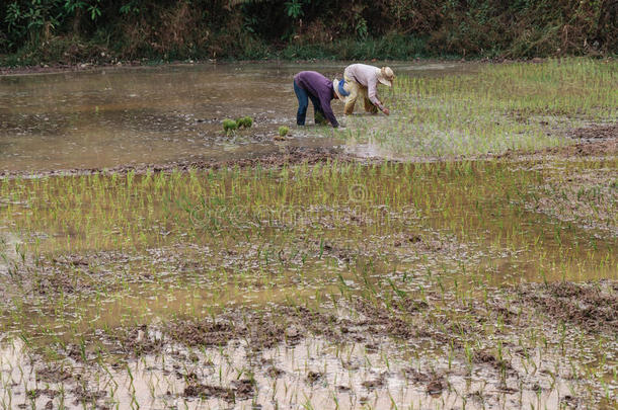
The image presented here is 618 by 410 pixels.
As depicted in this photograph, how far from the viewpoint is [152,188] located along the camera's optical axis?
1322 cm

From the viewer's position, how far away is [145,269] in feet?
31.1

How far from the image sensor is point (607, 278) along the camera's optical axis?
8.92 metres

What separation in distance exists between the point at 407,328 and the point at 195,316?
1.18 metres

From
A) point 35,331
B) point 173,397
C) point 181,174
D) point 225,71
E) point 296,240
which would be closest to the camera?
point 173,397

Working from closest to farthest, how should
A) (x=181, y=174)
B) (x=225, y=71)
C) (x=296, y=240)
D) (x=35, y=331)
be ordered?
(x=35, y=331), (x=296, y=240), (x=181, y=174), (x=225, y=71)

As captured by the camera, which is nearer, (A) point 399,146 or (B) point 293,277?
(B) point 293,277

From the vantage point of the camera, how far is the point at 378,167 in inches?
571

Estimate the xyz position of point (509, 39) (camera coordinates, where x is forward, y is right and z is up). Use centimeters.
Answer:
(3347, 431, 356)

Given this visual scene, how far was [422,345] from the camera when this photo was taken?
7.38 m

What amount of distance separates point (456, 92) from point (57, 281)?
47.9 feet

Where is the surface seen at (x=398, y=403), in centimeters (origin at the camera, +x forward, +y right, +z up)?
(637, 37, -81)

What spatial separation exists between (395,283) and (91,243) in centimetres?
255

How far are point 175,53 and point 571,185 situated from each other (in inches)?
888

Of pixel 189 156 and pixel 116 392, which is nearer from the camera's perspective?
pixel 116 392

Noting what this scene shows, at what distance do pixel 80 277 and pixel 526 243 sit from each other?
2.93 metres

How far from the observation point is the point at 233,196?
41.3 ft

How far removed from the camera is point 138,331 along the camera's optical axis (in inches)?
306

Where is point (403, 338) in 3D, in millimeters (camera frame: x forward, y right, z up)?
(7520, 459, -647)

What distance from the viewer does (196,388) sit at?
21.7 feet

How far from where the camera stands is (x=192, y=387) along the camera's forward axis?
6629 millimetres

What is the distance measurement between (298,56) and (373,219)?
2372 centimetres

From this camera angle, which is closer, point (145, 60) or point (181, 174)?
point (181, 174)
